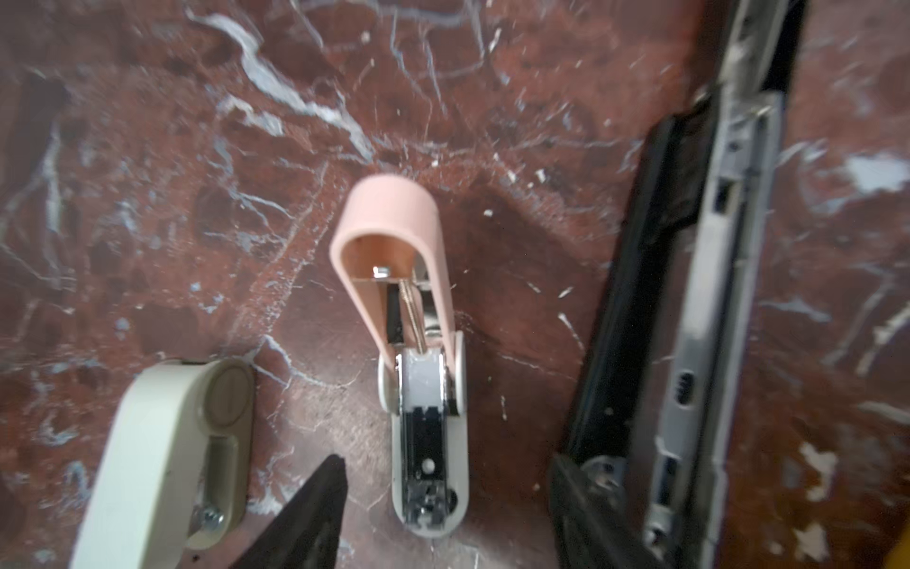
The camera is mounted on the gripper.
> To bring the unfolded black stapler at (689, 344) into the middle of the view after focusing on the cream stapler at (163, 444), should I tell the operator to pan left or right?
right
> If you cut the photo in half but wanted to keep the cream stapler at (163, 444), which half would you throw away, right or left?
right
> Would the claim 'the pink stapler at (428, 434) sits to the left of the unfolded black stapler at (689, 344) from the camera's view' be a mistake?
no
